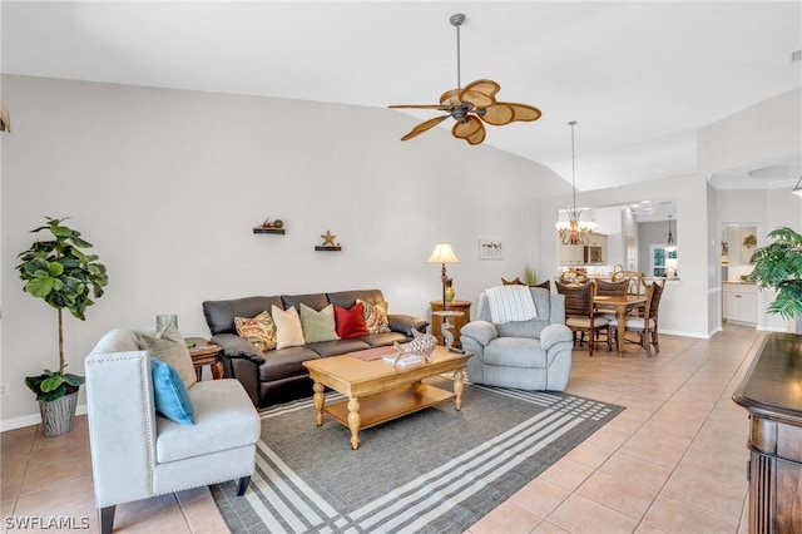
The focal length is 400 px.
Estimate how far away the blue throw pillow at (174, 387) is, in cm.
201.4
